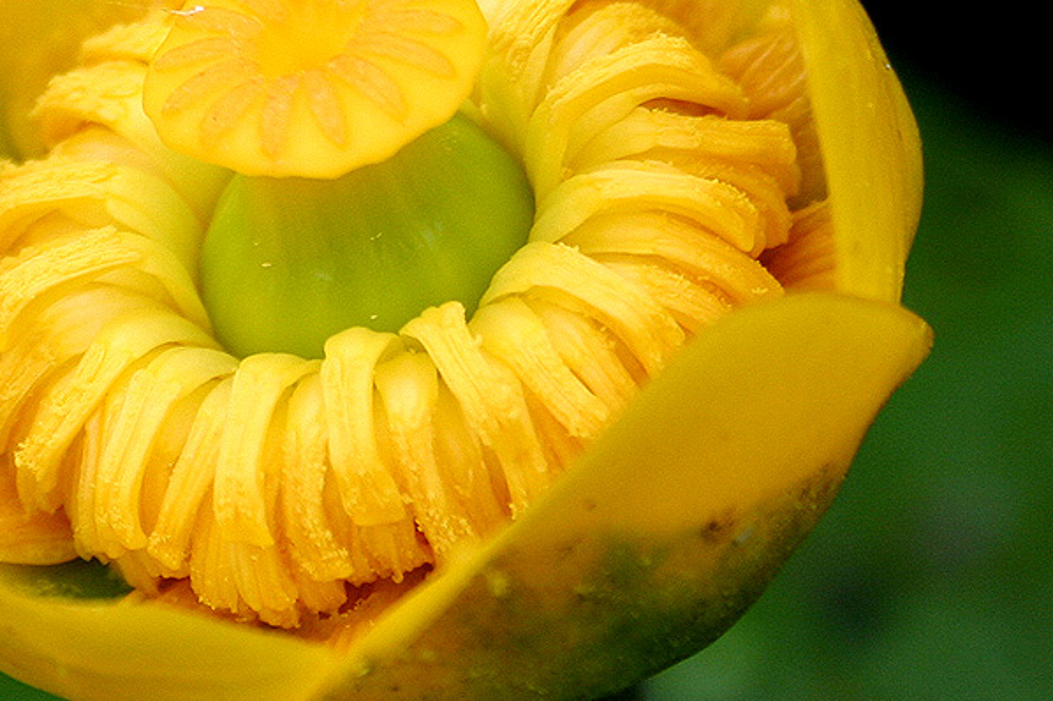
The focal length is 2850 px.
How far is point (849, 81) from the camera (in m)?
0.086
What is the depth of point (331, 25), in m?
0.094
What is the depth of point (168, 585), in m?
0.094
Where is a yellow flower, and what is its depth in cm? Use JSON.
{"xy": [344, 59], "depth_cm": 9.3}
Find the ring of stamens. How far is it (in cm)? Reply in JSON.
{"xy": [375, 416], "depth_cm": 9.1}
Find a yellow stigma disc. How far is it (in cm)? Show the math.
Pixel: (316, 55)
Edges: (143, 101), (478, 9)
Size in pixels = √((478 - 143)² + (101 - 9)²) = 347 px
Actual size ≈ 1.1 cm
Depth = focal length × actual size / size in pixels = 2850 × 1.1 / 347 = 9.0 cm
